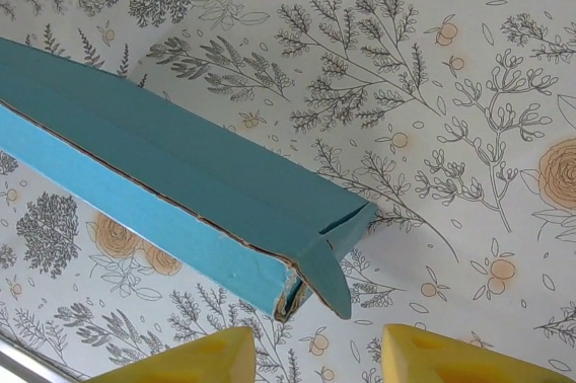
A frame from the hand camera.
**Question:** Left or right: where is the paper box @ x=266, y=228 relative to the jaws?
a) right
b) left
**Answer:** b

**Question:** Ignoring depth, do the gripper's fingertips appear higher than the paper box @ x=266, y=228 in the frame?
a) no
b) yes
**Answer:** a

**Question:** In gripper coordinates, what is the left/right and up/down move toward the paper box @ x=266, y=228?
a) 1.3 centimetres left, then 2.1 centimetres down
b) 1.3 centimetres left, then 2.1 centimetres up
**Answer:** b

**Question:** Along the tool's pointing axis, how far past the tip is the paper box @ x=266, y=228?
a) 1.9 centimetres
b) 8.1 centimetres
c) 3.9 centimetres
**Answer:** a

